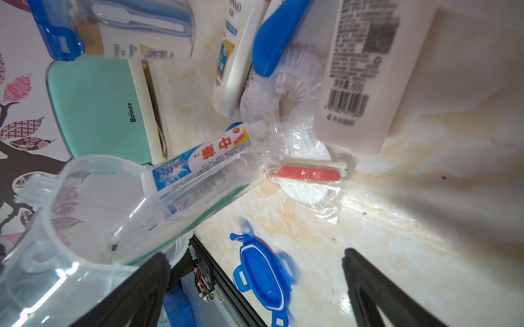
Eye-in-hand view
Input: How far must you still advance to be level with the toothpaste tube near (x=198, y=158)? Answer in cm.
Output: Something like 4.5 cm.
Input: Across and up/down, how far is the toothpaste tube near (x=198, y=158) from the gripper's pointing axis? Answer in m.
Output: Shift 0.038 m to the left and 0.033 m up.
